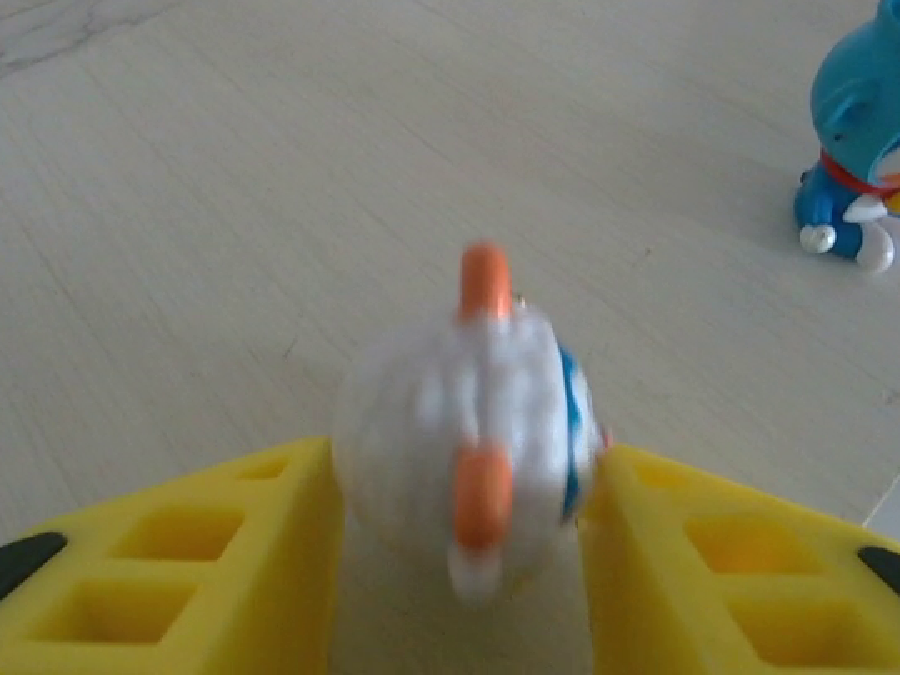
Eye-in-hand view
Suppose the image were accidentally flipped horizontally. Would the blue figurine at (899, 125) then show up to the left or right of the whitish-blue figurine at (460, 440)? Left
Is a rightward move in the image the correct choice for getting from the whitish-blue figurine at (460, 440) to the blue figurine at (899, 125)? Yes
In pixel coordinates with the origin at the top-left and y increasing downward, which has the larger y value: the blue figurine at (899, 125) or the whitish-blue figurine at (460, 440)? The whitish-blue figurine
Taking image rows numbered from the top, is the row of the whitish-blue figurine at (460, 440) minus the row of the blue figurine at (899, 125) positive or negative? Positive
